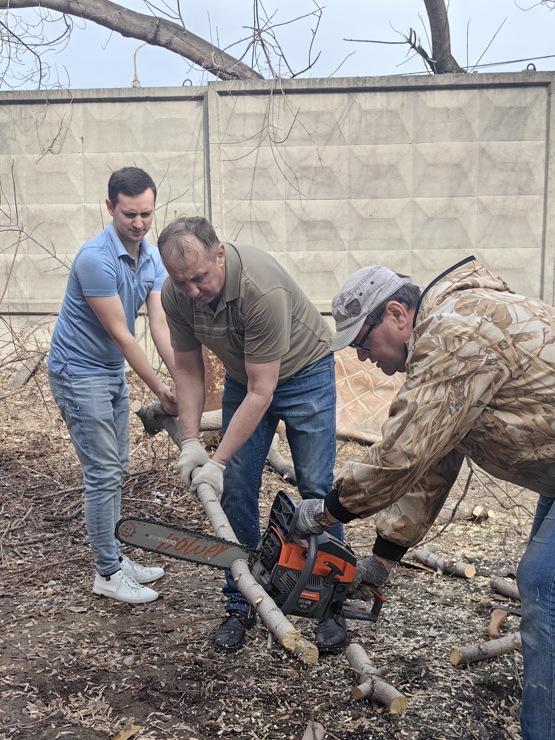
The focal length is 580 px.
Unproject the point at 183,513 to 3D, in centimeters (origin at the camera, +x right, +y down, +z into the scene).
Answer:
(-64, 98, 396)

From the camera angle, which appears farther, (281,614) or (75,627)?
(75,627)

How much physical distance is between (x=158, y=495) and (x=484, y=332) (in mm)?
3150

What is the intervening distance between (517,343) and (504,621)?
5.72 ft

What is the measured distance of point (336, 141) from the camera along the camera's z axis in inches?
261

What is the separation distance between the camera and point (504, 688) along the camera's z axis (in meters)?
2.27

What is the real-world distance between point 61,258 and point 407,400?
21.0 feet

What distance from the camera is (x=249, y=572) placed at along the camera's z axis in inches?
83.0

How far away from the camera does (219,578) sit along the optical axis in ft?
10.7

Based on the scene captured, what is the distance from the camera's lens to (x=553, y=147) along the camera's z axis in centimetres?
643

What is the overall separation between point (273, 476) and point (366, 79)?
461 cm

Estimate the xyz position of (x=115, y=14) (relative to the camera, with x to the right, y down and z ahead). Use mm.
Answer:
(-1998, -4387, 7168)

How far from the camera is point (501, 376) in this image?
1602 mm

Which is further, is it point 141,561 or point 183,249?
point 141,561

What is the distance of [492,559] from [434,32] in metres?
6.39

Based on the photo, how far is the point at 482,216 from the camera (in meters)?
6.61

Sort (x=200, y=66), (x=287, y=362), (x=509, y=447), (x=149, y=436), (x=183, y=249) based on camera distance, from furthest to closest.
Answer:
(x=200, y=66) → (x=149, y=436) → (x=287, y=362) → (x=183, y=249) → (x=509, y=447)

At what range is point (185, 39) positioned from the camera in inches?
288

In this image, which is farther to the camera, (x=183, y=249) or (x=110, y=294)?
(x=110, y=294)

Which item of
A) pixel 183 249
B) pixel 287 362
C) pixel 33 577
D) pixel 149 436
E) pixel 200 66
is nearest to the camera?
pixel 183 249

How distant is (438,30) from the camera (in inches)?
277

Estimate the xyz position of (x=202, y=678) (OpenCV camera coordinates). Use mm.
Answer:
(-301, 1234, 2324)

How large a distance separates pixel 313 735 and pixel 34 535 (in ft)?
7.93
